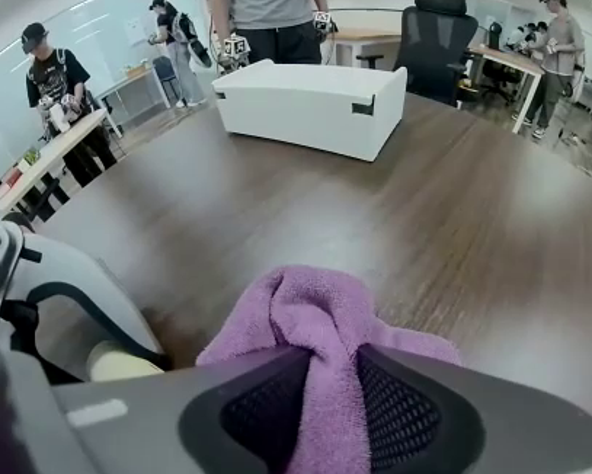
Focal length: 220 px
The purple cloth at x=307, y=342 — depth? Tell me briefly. The distance from the camera to the purple cloth at x=307, y=342 is 0.099 meters.
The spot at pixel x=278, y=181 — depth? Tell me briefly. The distance from the camera to the spot at pixel x=278, y=181 is 0.242 meters.
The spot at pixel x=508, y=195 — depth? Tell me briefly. The distance from the camera to the spot at pixel x=508, y=195 is 0.176 meters.
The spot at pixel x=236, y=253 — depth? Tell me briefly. The distance from the camera to the spot at pixel x=236, y=253 is 0.190 meters.
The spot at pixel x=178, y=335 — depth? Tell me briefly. The distance from the camera to the spot at pixel x=178, y=335 is 0.154 meters.
